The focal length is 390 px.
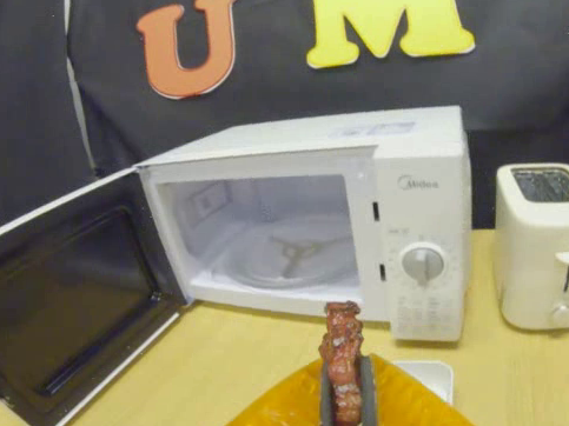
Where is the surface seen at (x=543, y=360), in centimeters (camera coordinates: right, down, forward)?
(27.2, 18.3, 30.5)

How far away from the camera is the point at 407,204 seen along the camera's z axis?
31.9 centimetres

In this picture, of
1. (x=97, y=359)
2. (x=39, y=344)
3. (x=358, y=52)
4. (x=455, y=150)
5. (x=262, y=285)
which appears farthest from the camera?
(x=358, y=52)

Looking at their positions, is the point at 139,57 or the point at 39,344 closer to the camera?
the point at 39,344

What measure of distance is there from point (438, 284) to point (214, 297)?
320 mm

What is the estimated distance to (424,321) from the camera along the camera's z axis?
364mm

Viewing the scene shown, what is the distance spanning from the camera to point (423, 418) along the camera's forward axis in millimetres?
84

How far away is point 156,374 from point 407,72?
737mm

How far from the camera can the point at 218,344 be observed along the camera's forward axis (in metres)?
0.459

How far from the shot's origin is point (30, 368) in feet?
1.074

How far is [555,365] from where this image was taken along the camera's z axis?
292mm

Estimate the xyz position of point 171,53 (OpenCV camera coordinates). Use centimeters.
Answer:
(-29.8, -45.4, 85.0)

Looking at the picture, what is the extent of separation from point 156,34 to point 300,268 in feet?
2.515

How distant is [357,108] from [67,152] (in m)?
0.800

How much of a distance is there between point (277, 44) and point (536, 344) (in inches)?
32.19

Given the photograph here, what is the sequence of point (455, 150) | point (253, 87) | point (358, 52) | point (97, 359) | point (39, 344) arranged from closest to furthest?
point (455, 150), point (39, 344), point (97, 359), point (358, 52), point (253, 87)

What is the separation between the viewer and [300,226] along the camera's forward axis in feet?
2.214

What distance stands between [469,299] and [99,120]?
99.7 centimetres

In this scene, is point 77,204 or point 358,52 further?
point 358,52

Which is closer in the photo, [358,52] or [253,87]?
[358,52]

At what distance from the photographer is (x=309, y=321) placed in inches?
18.62

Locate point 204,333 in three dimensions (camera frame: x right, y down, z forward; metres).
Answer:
(-0.113, 0.186, 0.486)

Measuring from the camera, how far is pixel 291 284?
50.2cm
